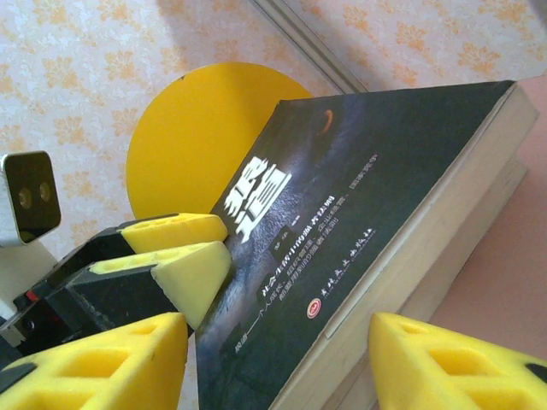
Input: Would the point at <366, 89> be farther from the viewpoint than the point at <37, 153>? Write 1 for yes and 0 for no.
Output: 1
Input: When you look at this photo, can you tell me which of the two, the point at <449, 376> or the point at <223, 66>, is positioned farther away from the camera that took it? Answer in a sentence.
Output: Between the point at <449, 376> and the point at <223, 66>, the one lying at greater depth is the point at <223, 66>.
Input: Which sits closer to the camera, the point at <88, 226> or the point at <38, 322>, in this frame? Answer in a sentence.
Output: Between the point at <88, 226> and the point at <38, 322>, the one that comes first in depth is the point at <38, 322>.
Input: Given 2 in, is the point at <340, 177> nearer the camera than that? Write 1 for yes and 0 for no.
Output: 0
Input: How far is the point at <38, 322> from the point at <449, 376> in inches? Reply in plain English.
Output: Straight-line distance, the point at <38, 322> to the point at <449, 376>: 6.6 in.
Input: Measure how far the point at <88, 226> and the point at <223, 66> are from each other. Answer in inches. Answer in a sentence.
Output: Going straight from the point at <88, 226> to the point at <223, 66> covers 18.9 in.
